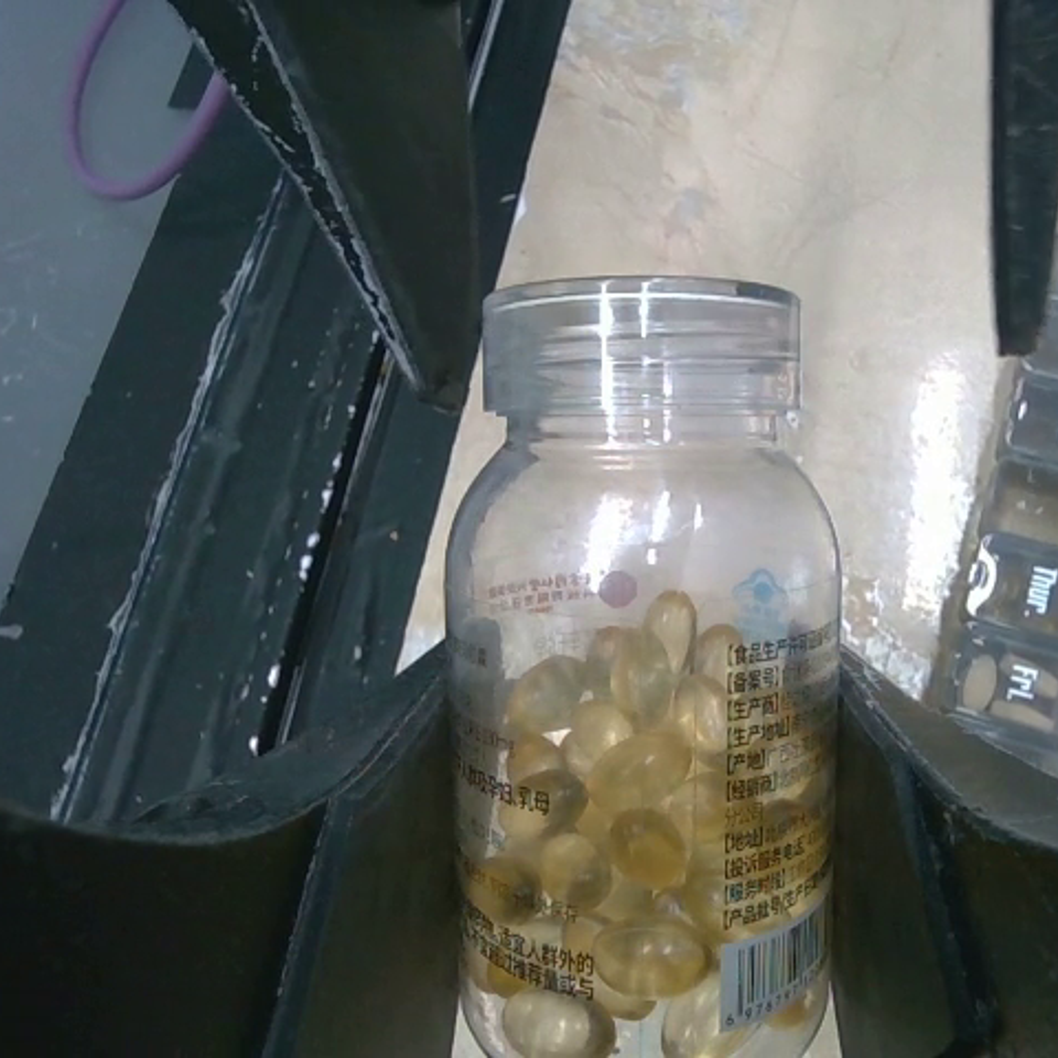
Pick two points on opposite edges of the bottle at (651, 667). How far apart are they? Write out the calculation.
Actual size ≈ 4.7 cm
Endpoints: (450, 667), (836, 667)
Apparent size = 836 − 450 = 386 px
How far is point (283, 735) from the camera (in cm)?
29.9
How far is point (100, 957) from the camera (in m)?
0.046
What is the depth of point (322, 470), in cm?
32.2
